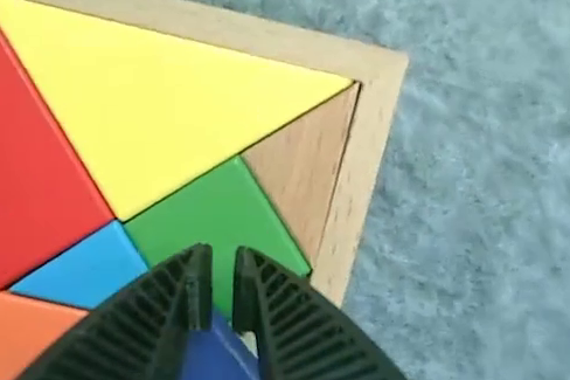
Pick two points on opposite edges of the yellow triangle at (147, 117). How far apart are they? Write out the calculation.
Physical span ≈ 4.8 cm
Opposite edges: (123, 218), (167, 35)
Span in the image = sqrt((167 - 123)^2 + (218 - 35)^2) = 188 px
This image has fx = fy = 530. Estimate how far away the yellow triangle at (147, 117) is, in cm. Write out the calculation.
Depth = focal length * physical span / span in the image = 530 * 4.8 / 188 = 13.5 cm
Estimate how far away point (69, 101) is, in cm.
13.4
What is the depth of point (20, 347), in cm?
13.9
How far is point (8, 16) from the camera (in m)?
0.135
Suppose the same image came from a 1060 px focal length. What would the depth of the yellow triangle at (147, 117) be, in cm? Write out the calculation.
Depth = focal length * physical span / span in the image = 1060 * 4.8 / 188 = 27.1 cm
